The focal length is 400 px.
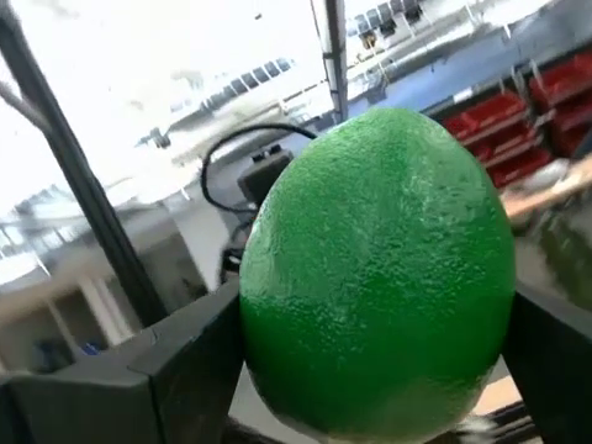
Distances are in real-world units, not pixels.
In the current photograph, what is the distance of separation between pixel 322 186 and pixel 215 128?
475.5cm

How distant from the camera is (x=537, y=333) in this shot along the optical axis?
79 mm

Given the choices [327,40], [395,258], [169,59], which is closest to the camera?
[395,258]

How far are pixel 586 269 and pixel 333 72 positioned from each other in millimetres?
3311

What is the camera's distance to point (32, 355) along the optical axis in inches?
172.25

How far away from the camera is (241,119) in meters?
4.588

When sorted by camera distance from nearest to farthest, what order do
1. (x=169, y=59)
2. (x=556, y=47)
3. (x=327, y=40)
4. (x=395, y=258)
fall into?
(x=395, y=258)
(x=327, y=40)
(x=169, y=59)
(x=556, y=47)

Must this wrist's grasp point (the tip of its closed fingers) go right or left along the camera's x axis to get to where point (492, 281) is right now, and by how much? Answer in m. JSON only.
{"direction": "right", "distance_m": 0.020}

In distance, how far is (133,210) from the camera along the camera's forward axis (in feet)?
17.091

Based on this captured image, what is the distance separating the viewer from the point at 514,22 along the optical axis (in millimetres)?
4323

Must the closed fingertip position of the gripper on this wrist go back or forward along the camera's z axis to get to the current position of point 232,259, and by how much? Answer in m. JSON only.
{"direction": "forward", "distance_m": 0.222}

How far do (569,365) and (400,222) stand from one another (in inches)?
1.63

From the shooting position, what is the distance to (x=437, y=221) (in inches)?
3.00

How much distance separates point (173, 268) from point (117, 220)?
471.6 centimetres

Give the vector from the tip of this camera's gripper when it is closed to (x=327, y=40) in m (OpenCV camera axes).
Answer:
(0.205, -1.301, 2.691)

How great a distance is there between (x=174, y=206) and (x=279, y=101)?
6.501ft

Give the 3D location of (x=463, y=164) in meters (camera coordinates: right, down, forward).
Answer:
(0.036, -0.012, 0.083)

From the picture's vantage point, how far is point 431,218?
76 mm

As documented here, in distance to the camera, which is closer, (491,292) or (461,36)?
(491,292)

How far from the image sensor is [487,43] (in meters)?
4.395

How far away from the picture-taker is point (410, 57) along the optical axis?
4.586 m

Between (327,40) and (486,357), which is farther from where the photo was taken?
(327,40)

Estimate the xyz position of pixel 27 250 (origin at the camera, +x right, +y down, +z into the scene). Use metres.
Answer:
(-2.788, 0.303, 4.375)

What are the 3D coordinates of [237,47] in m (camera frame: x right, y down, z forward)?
(-0.543, -1.639, 3.801)

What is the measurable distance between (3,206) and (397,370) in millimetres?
5334

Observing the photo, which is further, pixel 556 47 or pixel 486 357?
pixel 556 47

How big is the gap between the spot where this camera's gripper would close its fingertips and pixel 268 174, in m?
0.291
